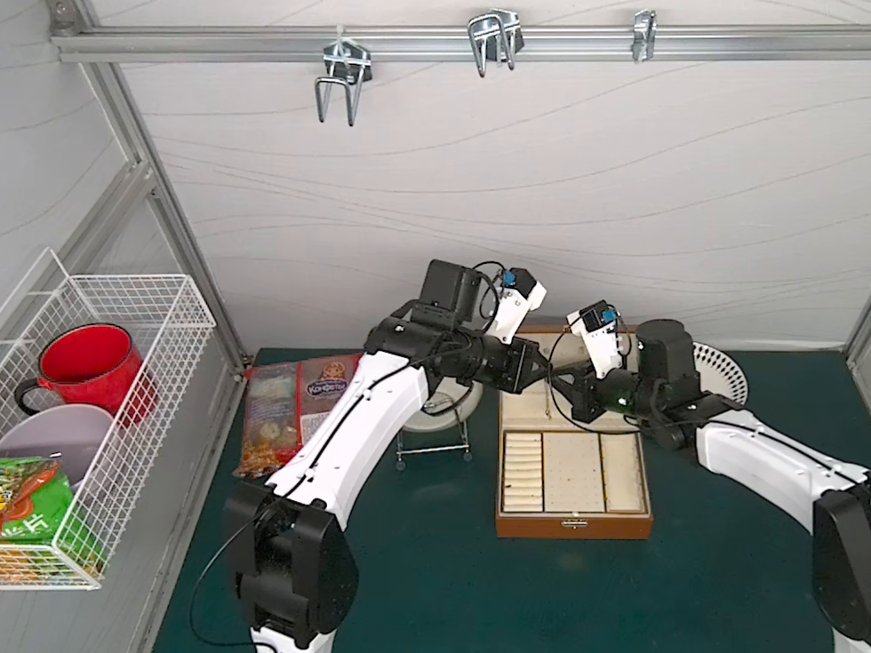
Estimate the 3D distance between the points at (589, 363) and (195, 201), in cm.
67.7
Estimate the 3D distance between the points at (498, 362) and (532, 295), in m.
0.10
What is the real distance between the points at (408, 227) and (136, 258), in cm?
40.5
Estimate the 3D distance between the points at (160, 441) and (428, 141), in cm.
55.6
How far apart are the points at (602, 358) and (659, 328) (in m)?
0.10
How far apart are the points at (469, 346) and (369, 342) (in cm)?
13.3
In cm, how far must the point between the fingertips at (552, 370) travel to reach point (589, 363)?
5.8
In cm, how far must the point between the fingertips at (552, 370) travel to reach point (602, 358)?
7.1
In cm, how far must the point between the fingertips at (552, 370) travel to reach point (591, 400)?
7.1
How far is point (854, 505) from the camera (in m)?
0.53
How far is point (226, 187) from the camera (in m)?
0.99
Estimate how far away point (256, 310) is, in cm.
118.5
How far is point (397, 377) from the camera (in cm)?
61.4
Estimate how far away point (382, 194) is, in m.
1.00
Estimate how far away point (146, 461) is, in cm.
67.6
